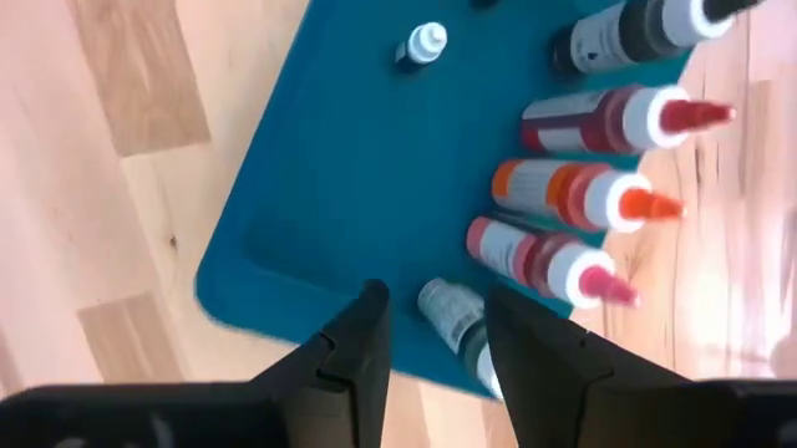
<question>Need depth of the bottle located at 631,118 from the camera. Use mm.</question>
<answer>185 millimeters</answer>
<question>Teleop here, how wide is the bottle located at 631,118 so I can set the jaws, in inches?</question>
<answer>1.3 inches</answer>
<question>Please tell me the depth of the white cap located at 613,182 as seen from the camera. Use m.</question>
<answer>0.182 meters</answer>
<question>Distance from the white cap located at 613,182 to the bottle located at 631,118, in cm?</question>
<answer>3.2 centimeters</answer>
